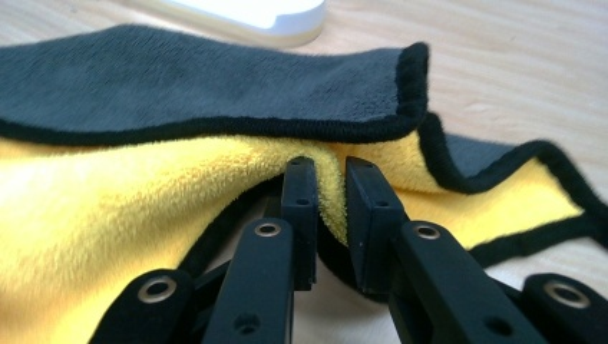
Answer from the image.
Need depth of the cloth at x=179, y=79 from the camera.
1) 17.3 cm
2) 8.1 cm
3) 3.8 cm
1)

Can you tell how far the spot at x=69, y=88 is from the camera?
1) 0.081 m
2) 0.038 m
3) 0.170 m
3)

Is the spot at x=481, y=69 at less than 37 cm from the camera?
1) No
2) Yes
2)

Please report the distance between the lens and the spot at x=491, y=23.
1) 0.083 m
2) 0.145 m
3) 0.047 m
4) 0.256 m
4)

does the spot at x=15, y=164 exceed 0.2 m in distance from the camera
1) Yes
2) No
2)

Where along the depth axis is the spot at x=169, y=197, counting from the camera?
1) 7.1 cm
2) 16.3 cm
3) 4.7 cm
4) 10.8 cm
4)

